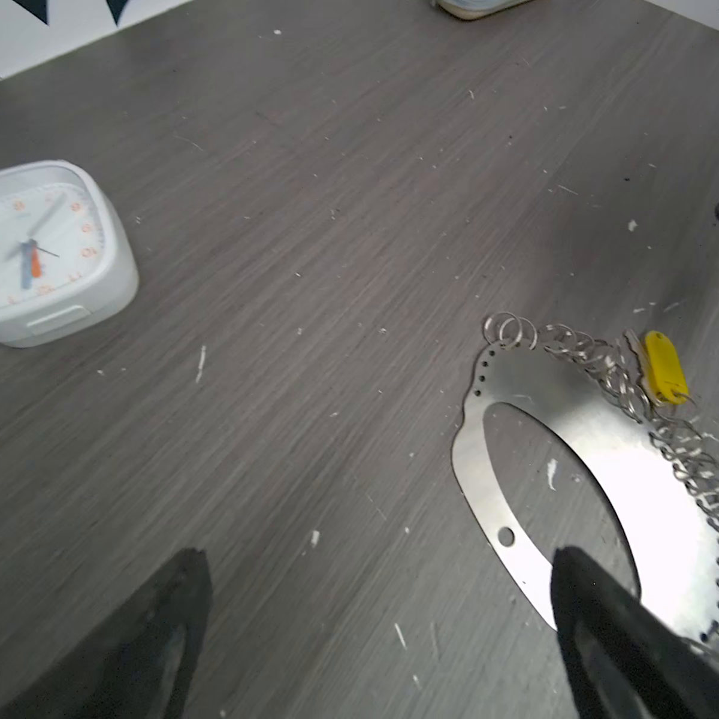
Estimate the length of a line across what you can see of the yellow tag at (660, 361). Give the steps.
Actual size: about 4.8 cm
Edges: (651, 331), (674, 404)
Apparent size = sqrt((674 - 651)^2 + (404 - 331)^2) = 77 px
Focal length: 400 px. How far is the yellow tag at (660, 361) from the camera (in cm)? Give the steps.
Distance = focal length * actual size / apparent size = 400 * 4.8 / 77 = 24.9 cm
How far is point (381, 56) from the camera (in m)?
0.413
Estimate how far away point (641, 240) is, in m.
0.317
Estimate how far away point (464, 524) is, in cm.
21.3
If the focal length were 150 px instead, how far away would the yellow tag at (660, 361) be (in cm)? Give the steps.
Distance = focal length * actual size / apparent size = 150 * 4.8 / 77 = 9.4 cm
